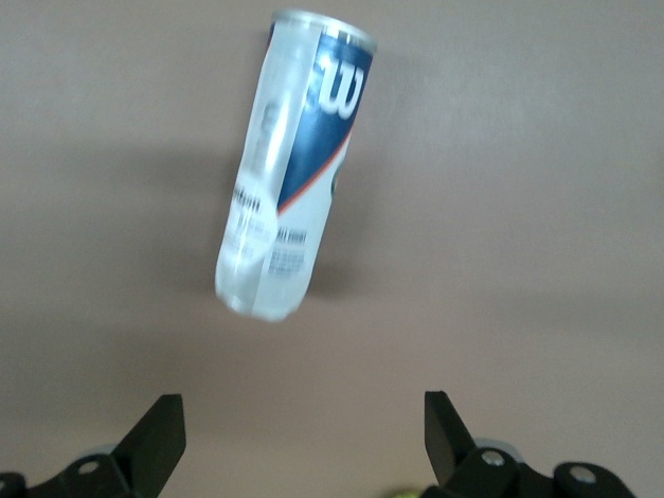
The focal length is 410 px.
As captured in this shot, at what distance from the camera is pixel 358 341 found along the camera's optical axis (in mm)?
380

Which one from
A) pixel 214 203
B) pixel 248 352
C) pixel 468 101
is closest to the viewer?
pixel 468 101

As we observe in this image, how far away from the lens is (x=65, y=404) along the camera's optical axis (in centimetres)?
41.5

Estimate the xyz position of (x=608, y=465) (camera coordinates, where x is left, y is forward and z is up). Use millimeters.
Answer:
(-277, 405, -217)

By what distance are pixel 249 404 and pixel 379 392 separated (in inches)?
5.09

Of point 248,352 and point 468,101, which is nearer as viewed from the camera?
point 468,101

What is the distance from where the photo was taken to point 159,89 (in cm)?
32.6

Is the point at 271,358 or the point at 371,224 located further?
the point at 271,358

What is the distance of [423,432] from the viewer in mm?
405

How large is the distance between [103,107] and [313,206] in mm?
202

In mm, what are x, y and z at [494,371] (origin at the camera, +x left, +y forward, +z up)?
(-152, 382, -115)

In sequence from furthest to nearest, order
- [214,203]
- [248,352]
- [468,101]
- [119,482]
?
[248,352] > [214,203] > [468,101] > [119,482]

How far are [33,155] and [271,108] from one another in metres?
0.233

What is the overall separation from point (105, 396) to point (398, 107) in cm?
39.3

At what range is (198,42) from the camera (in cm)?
31.5

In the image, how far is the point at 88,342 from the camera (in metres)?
0.393

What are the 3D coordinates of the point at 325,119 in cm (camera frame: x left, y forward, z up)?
(0.4, 25.6, 8.1)

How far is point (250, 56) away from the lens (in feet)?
1.038

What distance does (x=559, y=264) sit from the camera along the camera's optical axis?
351mm

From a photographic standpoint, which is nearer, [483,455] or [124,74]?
[483,455]

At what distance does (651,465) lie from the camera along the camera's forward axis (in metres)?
0.402

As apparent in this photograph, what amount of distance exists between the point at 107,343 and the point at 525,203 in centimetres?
40.2

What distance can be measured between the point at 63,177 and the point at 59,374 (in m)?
0.199
